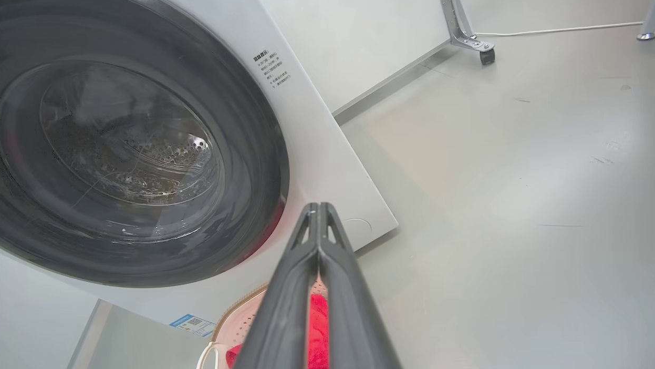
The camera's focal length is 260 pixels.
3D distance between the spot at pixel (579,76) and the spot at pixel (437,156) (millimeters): 391
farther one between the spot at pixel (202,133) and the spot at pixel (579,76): spot at pixel (579,76)
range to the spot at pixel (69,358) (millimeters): 884
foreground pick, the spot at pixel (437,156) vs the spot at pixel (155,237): spot at pixel (155,237)
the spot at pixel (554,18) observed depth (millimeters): 848
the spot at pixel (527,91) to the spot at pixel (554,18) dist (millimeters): 382
